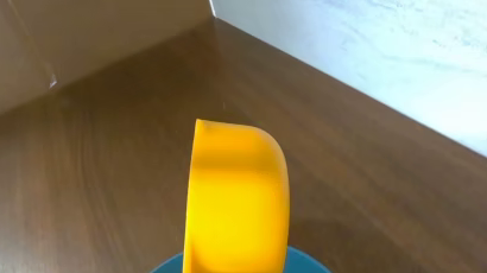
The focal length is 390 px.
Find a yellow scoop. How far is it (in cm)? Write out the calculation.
Pixel: (238, 195)
Opposite edges: (186, 213), (288, 220)
Span in pixels = sqrt((288 - 186)**2 + (220 - 213)**2) = 102 px
True span ~ 3.0 cm
Distance = focal length * true span / span in pixels = 390 * 3.0 / 102 = 11.5 cm
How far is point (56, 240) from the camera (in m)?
0.506
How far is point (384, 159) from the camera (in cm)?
44.7
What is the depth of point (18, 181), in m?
0.646
